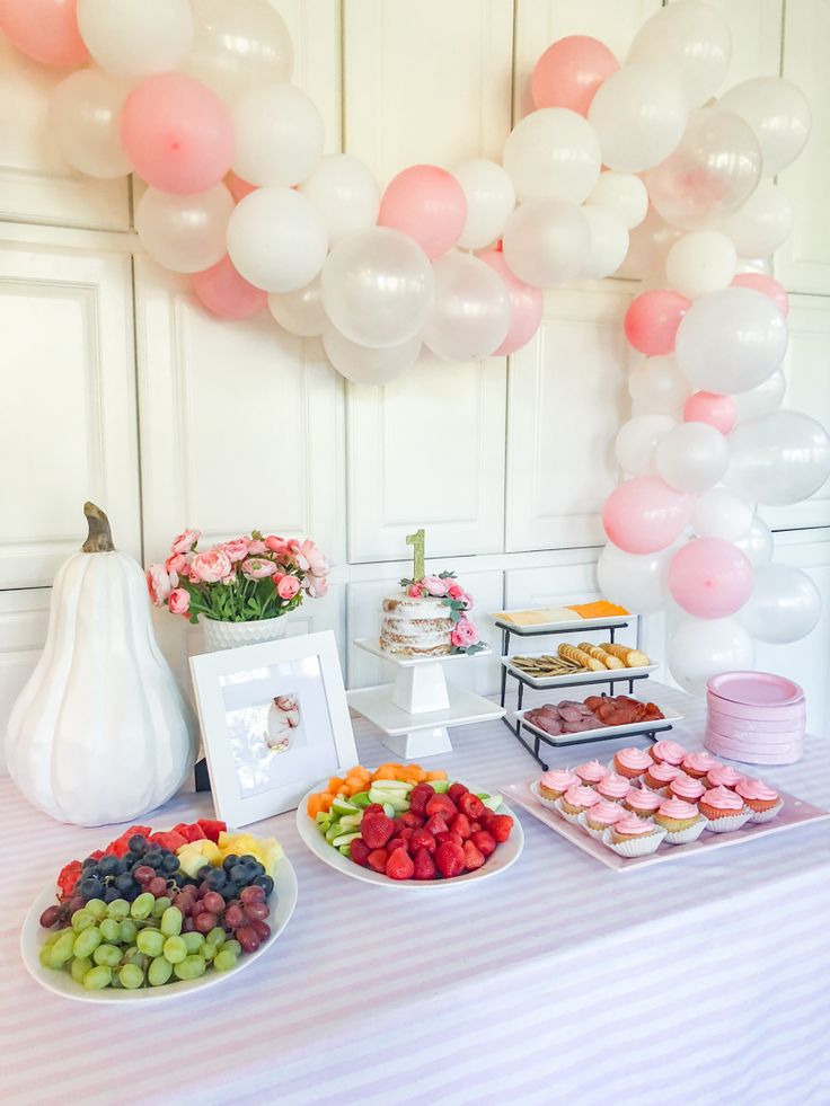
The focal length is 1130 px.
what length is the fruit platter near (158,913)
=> Roughly 32 cm
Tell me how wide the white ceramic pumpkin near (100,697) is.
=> Roughly 23 cm
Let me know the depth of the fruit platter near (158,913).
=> Roughly 129 cm
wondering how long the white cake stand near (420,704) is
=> Roughly 25 cm
